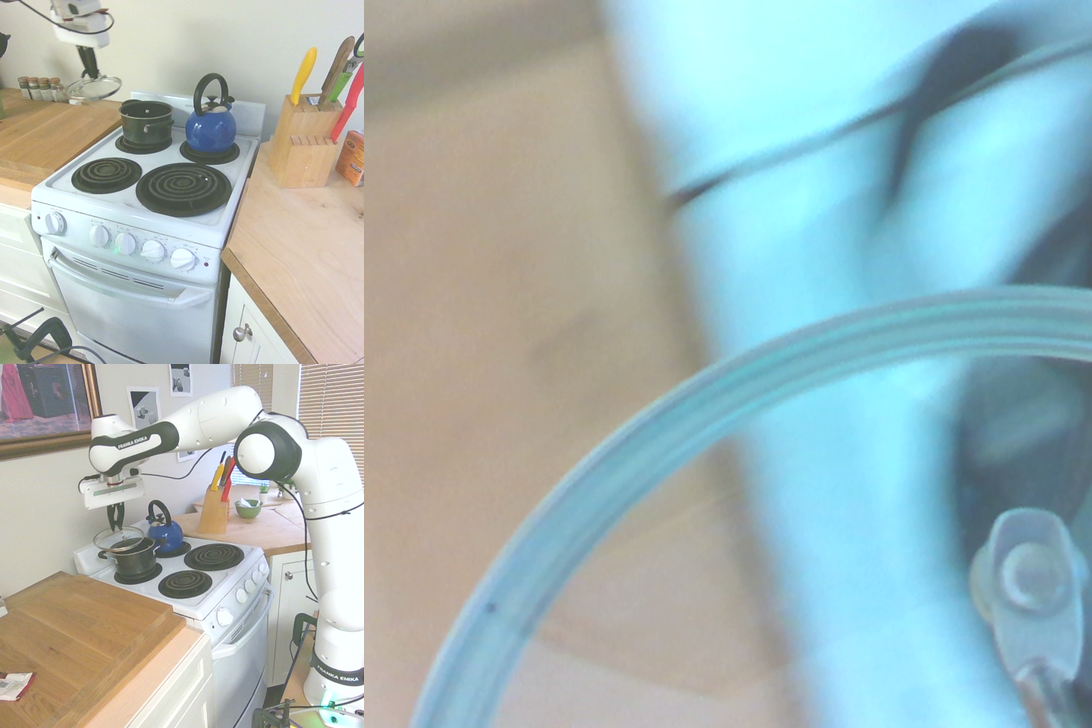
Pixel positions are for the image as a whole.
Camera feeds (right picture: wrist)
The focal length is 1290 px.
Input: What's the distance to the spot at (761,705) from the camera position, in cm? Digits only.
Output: 33.1
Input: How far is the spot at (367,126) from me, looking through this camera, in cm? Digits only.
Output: 36.4
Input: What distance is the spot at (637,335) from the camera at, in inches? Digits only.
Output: 13.8
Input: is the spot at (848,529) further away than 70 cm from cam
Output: no
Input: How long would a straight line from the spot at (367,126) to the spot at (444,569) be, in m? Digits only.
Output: 0.123
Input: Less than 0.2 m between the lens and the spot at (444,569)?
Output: no
